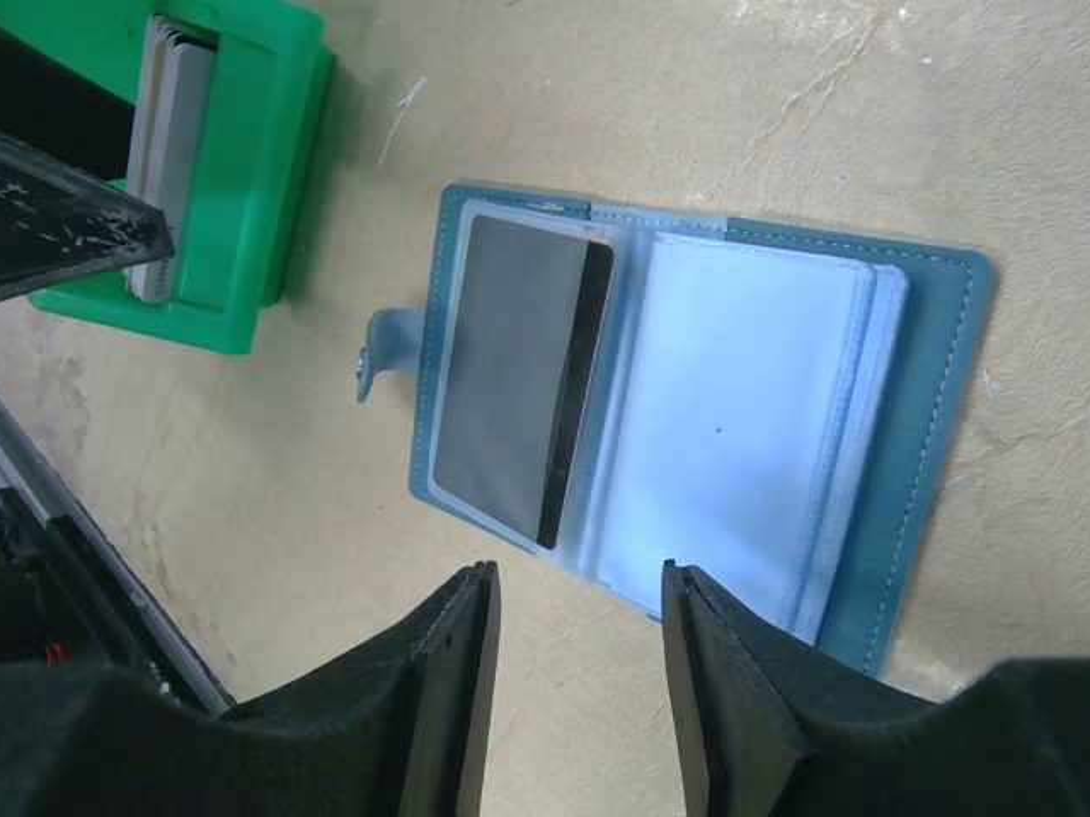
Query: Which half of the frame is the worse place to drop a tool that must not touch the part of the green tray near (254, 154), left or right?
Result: Left
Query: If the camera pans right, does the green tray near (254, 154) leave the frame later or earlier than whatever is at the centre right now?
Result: Earlier
